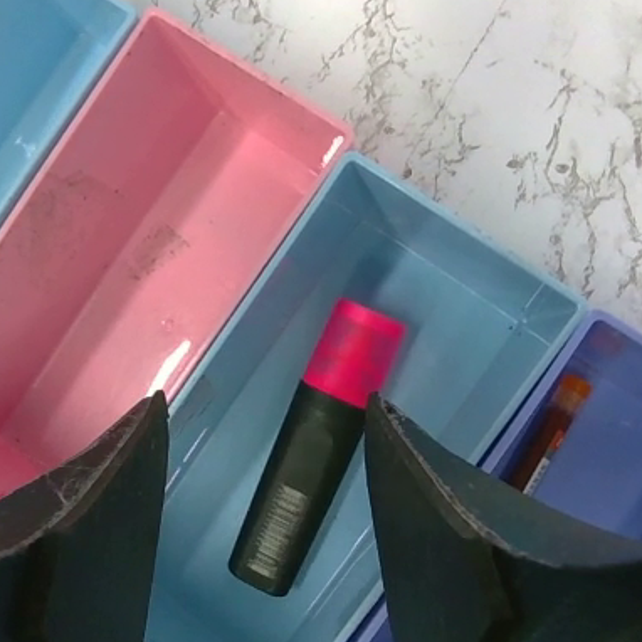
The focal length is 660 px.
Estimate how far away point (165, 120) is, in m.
0.231
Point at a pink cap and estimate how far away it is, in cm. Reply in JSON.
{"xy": [357, 347], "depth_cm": 22.2}
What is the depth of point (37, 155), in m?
0.191
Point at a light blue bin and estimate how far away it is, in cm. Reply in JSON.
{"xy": [2, 42], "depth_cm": 24.3}
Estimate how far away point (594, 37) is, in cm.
23.6
